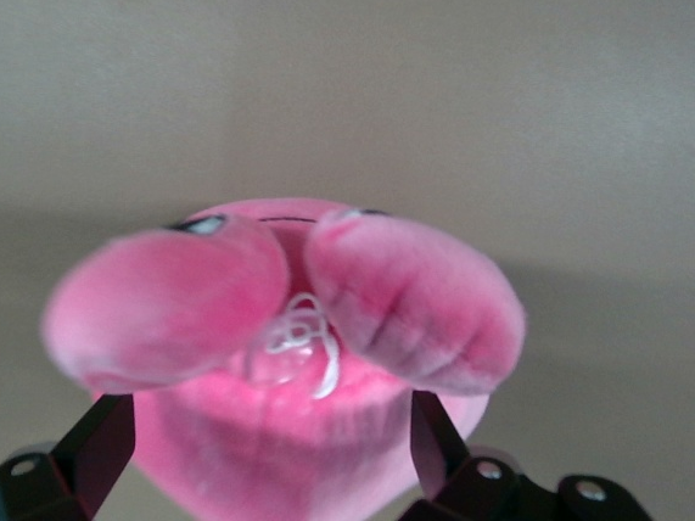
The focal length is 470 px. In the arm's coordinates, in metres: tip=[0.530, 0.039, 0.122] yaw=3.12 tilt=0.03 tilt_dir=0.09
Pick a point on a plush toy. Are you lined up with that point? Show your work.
Plush toy: pixel (272, 329)
Where the gripper would land: (284, 363)
Error right in the image ≈ -0.004 m
Error up in the image ≈ 0.015 m
Image right, in the arm's axes = (cos(yaw), sin(yaw)) = (cos(3.12), sin(3.12)) = (-1.000, 0.022)
Image up, in the arm's axes = (-sin(yaw), cos(yaw)) = (-0.022, -1.000)
Move = error right · image right + error up · image up = -0.004 · (-1.000, 0.022) + 0.015 · (-0.022, -1.000) = (0.004, -0.015) m
Target = tip + move = (0.530, 0.039) + (0.004, -0.015) = (0.534, 0.024) m
Length of the move = √(0.004² + (-0.015)²) = 0.016 m
Lined up (within 0.02 m)? 0.016 < 0.02, so yes
